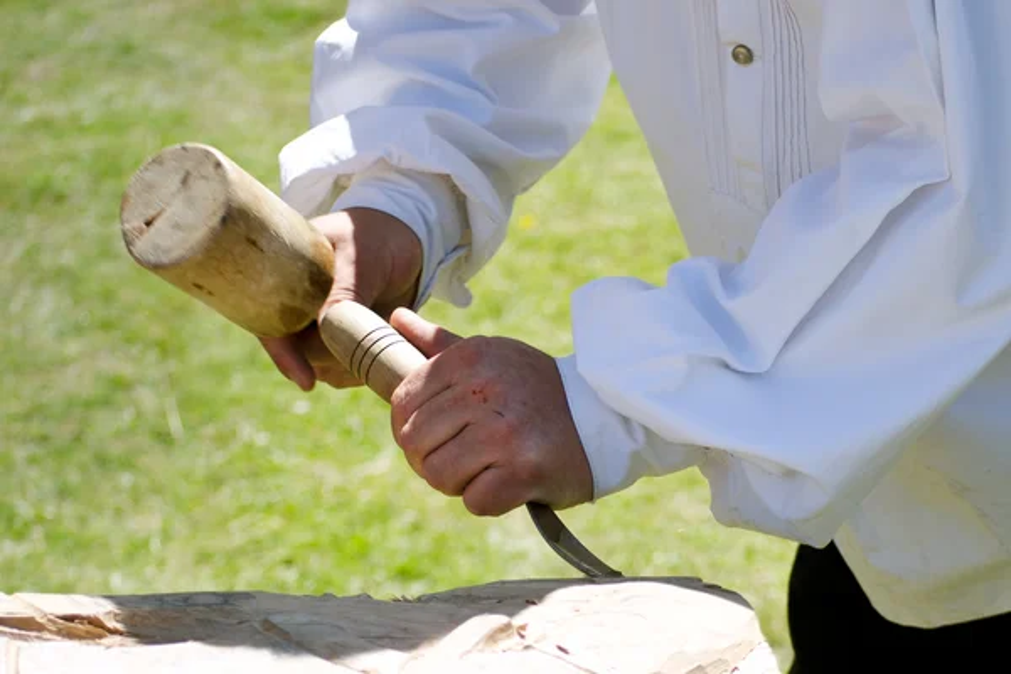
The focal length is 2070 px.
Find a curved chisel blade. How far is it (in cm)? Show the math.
Pixel: (568, 543)
Opposite edges: (528, 506), (619, 577)
Span in pixels = √((619 - 528)² + (577 - 506)²) = 115 px
Physical span ≈ 8.0 cm
Depth = focal length × physical span / span in pixels = 2070 × 8.0 / 115 = 144.0 cm
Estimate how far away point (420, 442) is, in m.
1.449
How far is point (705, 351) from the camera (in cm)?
136.2
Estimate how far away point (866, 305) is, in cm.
134.3
